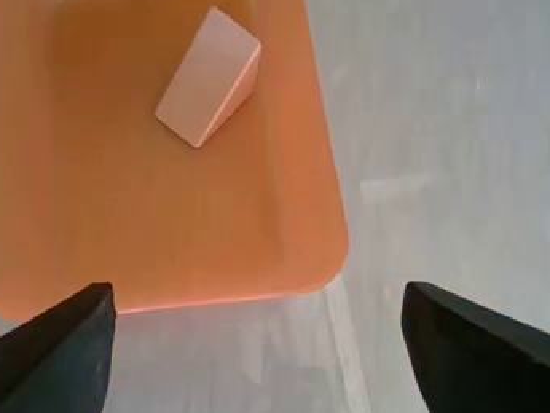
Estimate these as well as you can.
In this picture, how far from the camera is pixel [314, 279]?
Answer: 0.177 metres
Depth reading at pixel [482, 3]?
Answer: 0.300 metres
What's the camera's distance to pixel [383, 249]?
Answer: 0.253 metres
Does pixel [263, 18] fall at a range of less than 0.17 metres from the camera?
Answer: No
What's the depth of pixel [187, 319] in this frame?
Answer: 0.231 metres
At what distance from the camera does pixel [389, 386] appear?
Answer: 0.235 metres
